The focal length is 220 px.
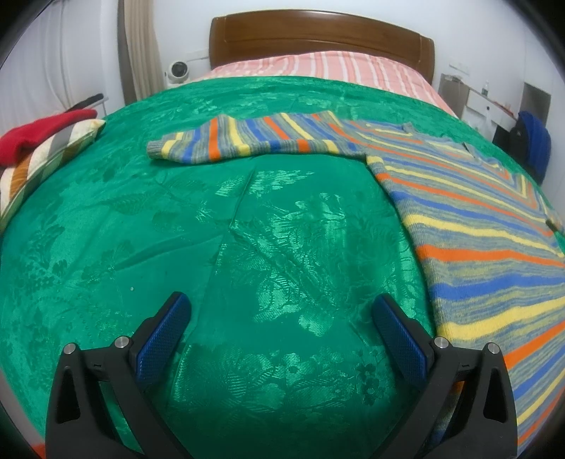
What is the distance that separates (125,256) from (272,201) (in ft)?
0.329

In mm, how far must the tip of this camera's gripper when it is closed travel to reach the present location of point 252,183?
76

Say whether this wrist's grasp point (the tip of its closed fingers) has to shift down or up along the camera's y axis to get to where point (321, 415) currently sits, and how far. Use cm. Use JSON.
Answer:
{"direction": "down", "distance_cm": 3.3}

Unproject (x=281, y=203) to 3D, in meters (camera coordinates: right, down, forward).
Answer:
(0.001, -0.018, 0.137)

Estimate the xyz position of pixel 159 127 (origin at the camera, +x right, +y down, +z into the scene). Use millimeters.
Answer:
(-194, -169, 284)

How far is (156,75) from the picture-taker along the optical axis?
1400mm

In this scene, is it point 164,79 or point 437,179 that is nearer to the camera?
point 437,179

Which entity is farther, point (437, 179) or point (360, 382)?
point (437, 179)

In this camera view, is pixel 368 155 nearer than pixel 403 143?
Yes

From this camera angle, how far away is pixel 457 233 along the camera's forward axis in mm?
117

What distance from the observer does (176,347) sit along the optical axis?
7.7cm

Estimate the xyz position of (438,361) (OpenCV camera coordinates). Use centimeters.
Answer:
(5.1, 4.1, 4.7)

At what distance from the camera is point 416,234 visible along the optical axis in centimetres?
11.5

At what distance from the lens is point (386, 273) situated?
103 millimetres

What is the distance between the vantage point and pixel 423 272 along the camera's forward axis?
0.333ft

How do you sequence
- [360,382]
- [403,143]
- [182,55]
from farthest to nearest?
1. [182,55]
2. [403,143]
3. [360,382]

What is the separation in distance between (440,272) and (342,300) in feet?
0.201

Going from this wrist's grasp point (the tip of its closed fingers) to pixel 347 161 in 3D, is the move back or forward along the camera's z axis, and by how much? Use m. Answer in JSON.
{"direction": "forward", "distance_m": 0.051}

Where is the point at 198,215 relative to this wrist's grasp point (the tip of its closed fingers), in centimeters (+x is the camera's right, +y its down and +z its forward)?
(-5.1, -4.6, 0.1)

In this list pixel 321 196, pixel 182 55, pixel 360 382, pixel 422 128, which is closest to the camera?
pixel 360 382

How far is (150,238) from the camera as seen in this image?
119 millimetres

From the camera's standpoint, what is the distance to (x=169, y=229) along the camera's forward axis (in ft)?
0.404

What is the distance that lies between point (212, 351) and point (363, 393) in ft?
0.208

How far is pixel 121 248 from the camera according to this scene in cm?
11.3

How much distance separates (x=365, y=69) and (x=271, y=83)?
2.697 feet

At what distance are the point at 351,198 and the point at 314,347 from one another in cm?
10.0

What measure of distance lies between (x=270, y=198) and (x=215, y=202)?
36 millimetres
